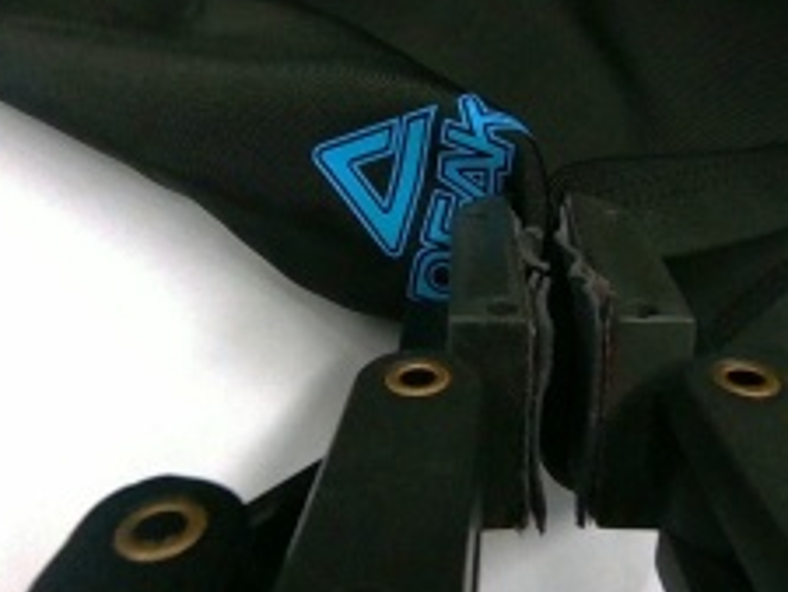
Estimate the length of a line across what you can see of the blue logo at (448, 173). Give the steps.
Real size ≈ 3.0 cm
Endpoints: (368, 231), (519, 123)
Size in pixels = sqrt((519 - 368)^2 + (231 - 123)^2) = 186 px
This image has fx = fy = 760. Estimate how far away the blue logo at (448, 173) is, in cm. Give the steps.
Depth = focal length * real size / size in pixels = 760 * 3.0 / 186 = 12.3 cm
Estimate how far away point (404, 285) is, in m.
0.123
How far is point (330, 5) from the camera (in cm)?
17.0
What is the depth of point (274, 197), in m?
0.130
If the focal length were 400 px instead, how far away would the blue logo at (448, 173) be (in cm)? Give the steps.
Depth = focal length * real size / size in pixels = 400 * 3.0 / 186 = 6.5 cm
